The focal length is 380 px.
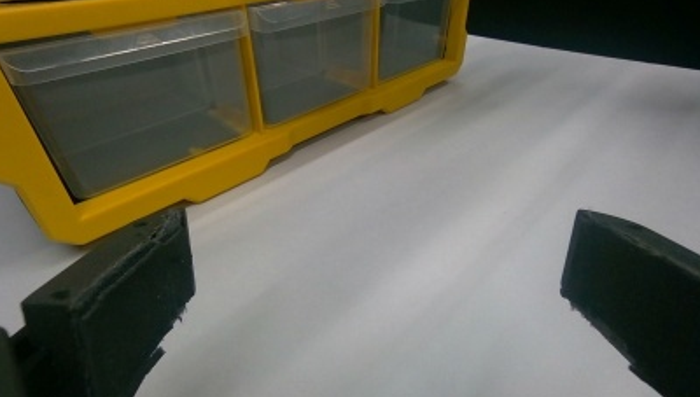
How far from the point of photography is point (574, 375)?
15.6 cm

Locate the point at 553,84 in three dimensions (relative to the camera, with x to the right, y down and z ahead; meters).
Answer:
(0.221, -0.123, 0.413)

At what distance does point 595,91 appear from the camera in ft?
1.306

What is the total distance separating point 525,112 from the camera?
0.357 meters

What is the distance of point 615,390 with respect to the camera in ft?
0.496

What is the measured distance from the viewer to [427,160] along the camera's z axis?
0.289 metres

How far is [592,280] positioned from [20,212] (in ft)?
0.992

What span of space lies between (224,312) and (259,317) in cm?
1.7

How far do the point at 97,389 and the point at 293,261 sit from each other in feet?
0.481

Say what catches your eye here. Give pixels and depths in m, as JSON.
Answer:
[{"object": "case", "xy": [147, 126], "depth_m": 0.210}]

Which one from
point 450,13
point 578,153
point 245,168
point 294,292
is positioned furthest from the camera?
point 450,13

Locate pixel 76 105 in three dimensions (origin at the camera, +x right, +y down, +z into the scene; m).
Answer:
(-0.132, -0.045, 0.179)

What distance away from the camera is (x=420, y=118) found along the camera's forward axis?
34.8 cm

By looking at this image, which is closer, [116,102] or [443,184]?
[116,102]

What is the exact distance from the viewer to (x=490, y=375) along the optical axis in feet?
0.511

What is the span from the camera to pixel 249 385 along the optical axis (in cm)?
15.1

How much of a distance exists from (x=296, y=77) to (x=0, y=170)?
0.175 metres

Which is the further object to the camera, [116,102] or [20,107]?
[116,102]
